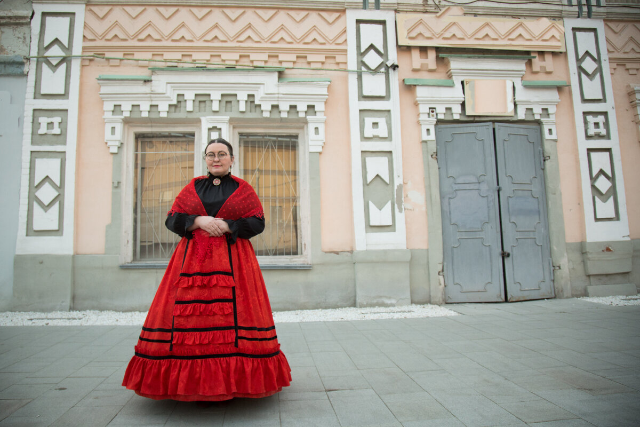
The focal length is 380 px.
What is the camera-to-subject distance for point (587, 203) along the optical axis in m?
5.61

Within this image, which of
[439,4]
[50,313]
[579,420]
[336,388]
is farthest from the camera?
[439,4]

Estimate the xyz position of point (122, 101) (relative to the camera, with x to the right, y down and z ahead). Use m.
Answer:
(-2.66, -1.51, 5.12)

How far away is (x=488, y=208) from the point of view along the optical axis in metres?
5.50

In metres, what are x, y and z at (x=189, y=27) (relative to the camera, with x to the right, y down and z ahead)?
(-1.83, -2.60, 5.30)

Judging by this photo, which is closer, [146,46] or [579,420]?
[579,420]

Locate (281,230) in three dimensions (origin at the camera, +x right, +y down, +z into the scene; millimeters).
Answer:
(-546, 248, 5434)

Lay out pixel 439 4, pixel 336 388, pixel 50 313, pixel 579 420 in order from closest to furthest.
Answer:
pixel 579 420
pixel 336 388
pixel 50 313
pixel 439 4

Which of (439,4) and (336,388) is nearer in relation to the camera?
(336,388)

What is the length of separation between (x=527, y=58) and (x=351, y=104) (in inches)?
110

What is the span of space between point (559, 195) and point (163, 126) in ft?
19.2

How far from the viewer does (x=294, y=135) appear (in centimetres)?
555

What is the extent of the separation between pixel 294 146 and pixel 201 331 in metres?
3.80

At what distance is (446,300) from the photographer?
5.36 metres

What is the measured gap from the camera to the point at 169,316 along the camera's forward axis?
2225mm

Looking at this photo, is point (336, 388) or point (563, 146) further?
point (563, 146)

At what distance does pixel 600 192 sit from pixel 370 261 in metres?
3.66

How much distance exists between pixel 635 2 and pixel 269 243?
687 centimetres

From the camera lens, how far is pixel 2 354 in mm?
3311

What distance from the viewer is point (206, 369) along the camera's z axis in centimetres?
211

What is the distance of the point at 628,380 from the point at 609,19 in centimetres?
592

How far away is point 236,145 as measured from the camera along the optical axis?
17.8 ft

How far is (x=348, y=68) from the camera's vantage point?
5.48m
